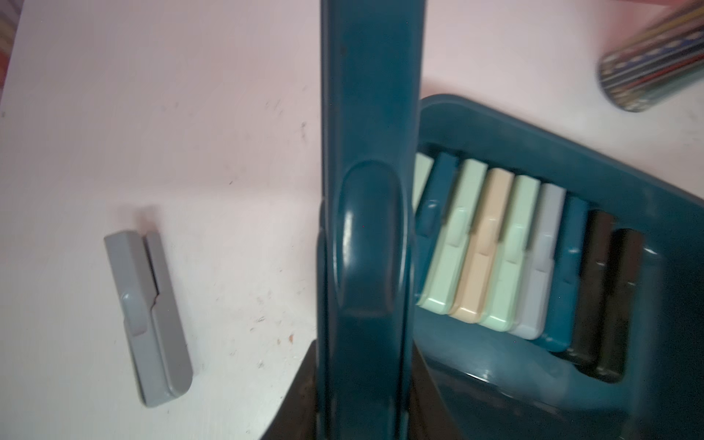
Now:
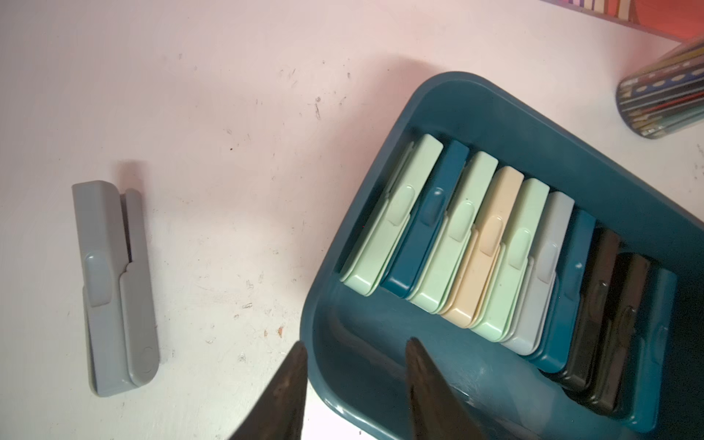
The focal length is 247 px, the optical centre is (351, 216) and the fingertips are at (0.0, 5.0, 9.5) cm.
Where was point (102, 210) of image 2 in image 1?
[130, 254]
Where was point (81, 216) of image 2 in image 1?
[113, 263]
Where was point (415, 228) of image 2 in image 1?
[415, 242]
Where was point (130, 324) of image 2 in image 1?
[165, 347]
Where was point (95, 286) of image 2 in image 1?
[133, 319]
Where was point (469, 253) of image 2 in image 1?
[467, 256]
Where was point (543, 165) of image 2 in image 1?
[531, 161]
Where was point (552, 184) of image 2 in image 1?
[541, 176]
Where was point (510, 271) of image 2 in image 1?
[508, 267]
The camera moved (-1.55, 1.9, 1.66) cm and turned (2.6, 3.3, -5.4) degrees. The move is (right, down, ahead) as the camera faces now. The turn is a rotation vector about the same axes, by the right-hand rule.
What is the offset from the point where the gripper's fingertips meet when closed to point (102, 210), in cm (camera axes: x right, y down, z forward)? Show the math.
Match in image 1: (130, 254)
Lens distortion: small, but non-square pixels can throw off triangulation
Depth ≈ 17.5 cm
Right of the camera ≈ -17.8 cm
Down from the camera ≈ -0.4 cm
From the fingertips = (right, down, depth) - fingertips = (-17.8, -0.4, 17.5) - (0.0, 5.0, 9.5) = (-17.8, -5.4, 8.0) cm
Is that point where the fingertips would close? no
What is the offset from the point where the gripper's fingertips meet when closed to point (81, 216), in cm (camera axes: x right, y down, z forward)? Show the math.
Match in image 1: (113, 263)
Lens distortion: small, but non-square pixels can throw off triangulation
Depth ≈ 17.2 cm
Right of the camera ≈ -19.0 cm
Down from the camera ≈ 0.0 cm
From the fingertips = (right, down, depth) - fingertips = (-19.0, 0.0, 17.2) - (0.0, 5.0, 9.5) = (-19.0, -5.0, 7.7) cm
Is that point where the fingertips would close? no
